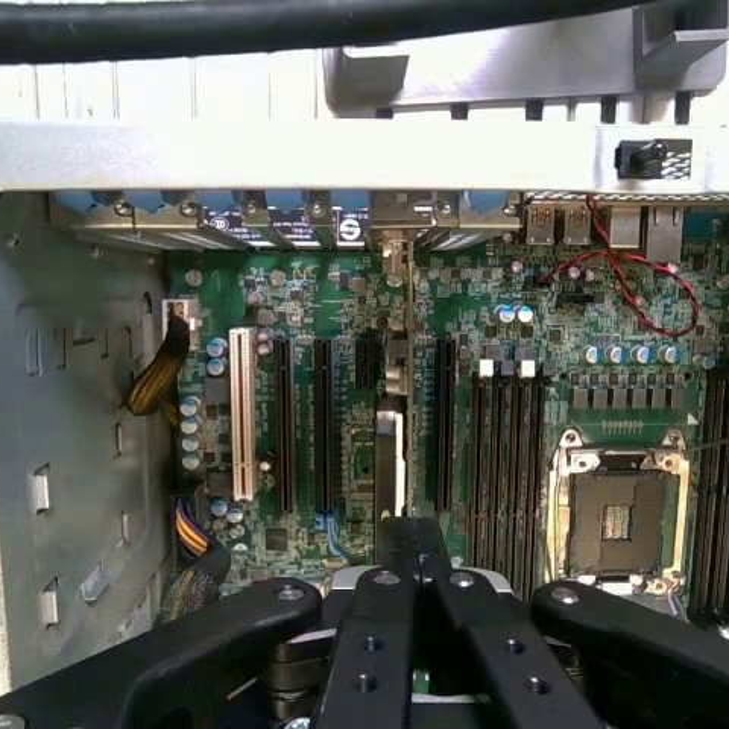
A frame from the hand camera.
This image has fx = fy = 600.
The square processor socket at (x=615, y=504): how wide in cm? 5 centimetres
distance camera the square processor socket at (x=615, y=504)
(in cm) 32 centimetres
